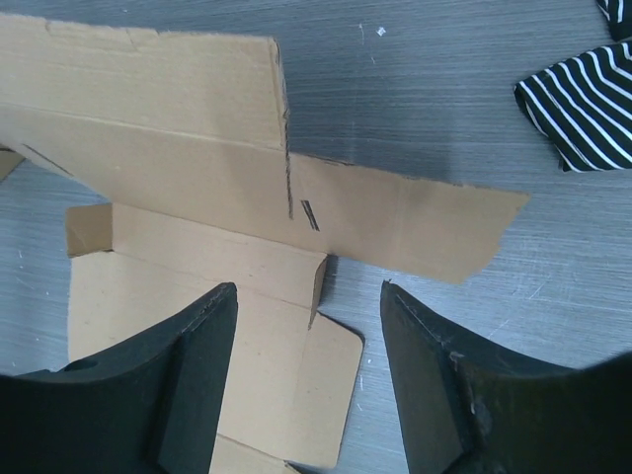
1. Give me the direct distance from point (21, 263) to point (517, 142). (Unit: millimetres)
611 mm.
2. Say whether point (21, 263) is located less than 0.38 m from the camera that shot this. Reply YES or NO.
NO.
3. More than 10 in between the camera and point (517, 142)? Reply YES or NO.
YES.
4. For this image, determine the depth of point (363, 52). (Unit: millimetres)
346 mm.
